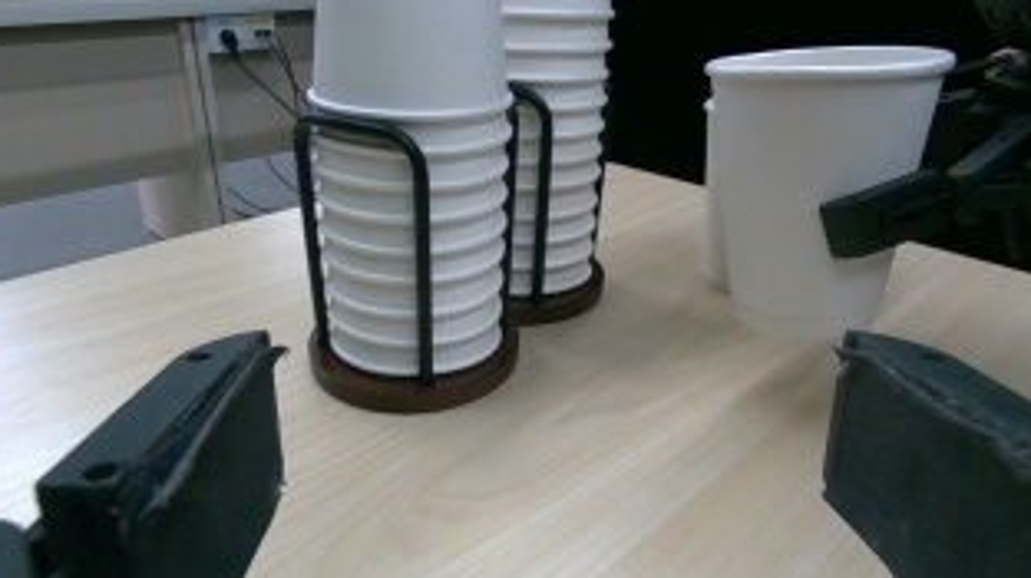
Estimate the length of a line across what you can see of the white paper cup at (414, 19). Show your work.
Actual size ~ 6.8 cm
Endpoints: (318, 19), (500, 19)
Size in pixels = 500 - 318 = 182 px
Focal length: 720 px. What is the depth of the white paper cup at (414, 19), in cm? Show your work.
Depth = focal length * actual size / size in pixels = 720 * 6.8 / 182 = 26.9 cm
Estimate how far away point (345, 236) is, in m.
0.295
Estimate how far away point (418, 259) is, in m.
0.285
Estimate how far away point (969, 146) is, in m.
0.295
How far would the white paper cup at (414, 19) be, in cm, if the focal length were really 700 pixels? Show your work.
Depth = focal length * actual size / size in pixels = 700 * 6.8 / 182 = 26.2 cm
